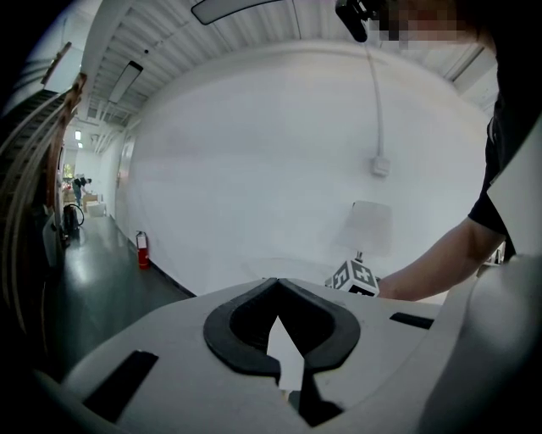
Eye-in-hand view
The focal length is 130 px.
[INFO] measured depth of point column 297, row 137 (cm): 65.8
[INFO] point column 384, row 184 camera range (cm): 54.7
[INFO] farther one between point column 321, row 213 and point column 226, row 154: point column 226, row 154
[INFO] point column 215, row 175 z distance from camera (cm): 82.3
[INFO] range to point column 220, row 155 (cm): 80.5
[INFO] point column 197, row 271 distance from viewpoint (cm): 92.5
